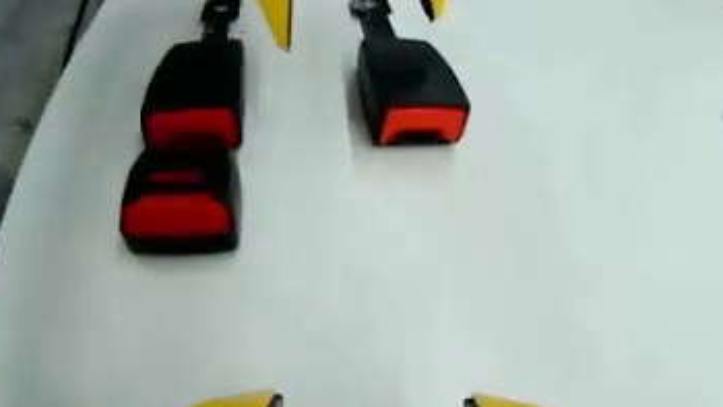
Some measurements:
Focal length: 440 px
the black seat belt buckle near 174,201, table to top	3.1 cm
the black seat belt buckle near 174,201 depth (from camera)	16.0 cm
